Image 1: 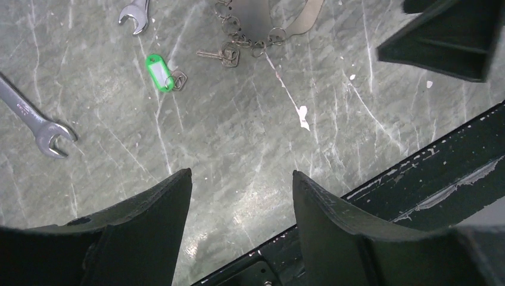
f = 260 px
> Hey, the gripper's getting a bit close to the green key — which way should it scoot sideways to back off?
right
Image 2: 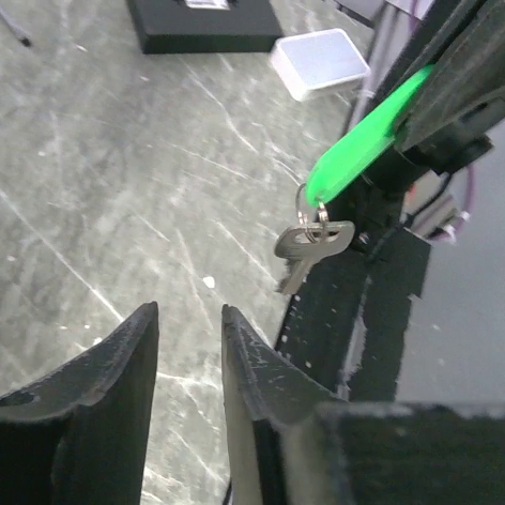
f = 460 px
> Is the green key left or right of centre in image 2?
right
